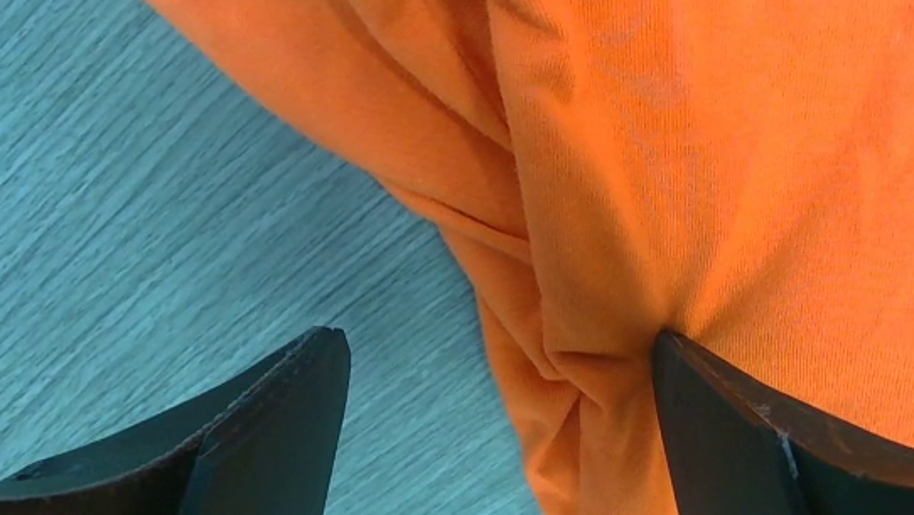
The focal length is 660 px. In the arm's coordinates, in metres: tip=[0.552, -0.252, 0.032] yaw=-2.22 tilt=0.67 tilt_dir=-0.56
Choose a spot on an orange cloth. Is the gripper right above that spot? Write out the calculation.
Orange cloth: pixel (724, 98)
Going straight down, the gripper lands at: (500, 337)
Gap right in the image ≈ 0.044 m
Gap up in the image ≈ 0.054 m
Image right, in the arm's axes = (cos(yaw), sin(yaw)) = (cos(-2.22), sin(-2.22)) = (-0.605, -0.797)
Image up, in the arm's axes = (-sin(yaw), cos(yaw)) = (0.797, -0.605)
Move = gap right × image right + gap up × image up = 0.044 × (-0.605, -0.797) + 0.054 × (0.797, -0.605) = (0.016, -0.068) m
Goal = tip + move = (0.552, -0.252) + (0.016, -0.068) = (0.568, -0.320) m
Length of the move = √(0.016² + (-0.068)²) = 0.070 m
Lined up (within 0.02 m)? 0.070 ≥ 0.02, so no
